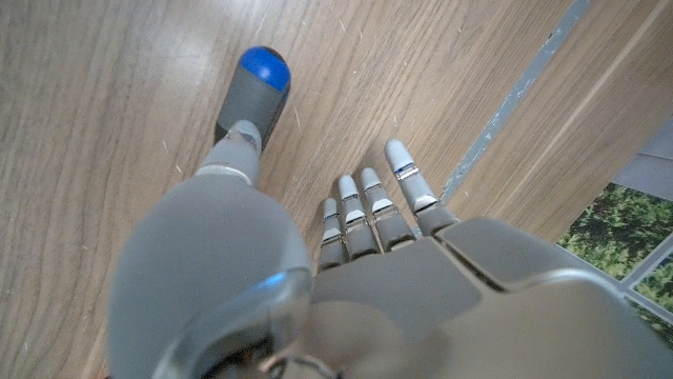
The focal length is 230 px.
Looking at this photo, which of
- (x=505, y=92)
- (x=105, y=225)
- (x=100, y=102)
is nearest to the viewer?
(x=100, y=102)

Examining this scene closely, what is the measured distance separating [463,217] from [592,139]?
19.3 cm

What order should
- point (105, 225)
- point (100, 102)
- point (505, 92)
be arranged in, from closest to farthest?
1. point (100, 102)
2. point (105, 225)
3. point (505, 92)

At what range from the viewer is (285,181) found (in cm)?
20.5

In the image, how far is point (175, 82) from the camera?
0.510 ft

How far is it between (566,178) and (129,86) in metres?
0.477

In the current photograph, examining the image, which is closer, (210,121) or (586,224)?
(210,121)

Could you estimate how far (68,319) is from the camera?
7.86 inches

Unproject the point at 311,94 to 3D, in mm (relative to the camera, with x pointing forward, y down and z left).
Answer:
(182, -72, 15)

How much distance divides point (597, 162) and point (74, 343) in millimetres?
626

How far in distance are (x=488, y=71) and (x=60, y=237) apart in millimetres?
373

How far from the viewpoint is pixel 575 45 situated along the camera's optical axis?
0.234m

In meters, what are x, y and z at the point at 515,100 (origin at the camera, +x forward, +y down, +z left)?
(0.240, -0.089, -0.189)

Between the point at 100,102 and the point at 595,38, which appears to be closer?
the point at 100,102

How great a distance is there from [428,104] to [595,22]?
0.188 metres

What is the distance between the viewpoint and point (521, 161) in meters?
0.277

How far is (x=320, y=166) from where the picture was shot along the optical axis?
208mm

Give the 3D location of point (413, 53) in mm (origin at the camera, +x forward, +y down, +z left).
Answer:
(192, -107, -68)

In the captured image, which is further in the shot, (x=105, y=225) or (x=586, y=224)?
(x=586, y=224)

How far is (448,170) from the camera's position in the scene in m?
0.251

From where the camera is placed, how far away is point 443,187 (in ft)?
0.852

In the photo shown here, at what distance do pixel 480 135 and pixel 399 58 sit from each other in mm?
123

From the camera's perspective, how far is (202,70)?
0.514 ft
